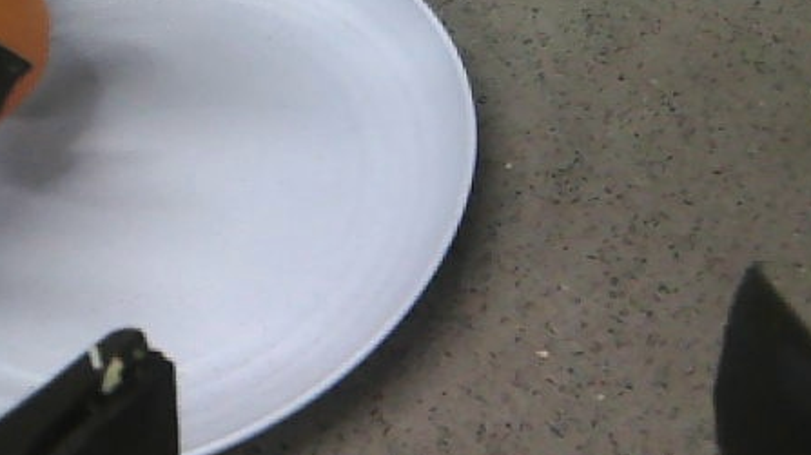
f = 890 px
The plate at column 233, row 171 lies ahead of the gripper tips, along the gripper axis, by 188 mm.
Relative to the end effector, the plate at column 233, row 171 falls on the left.
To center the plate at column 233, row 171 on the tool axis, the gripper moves 70 mm to the left and 47 mm down.
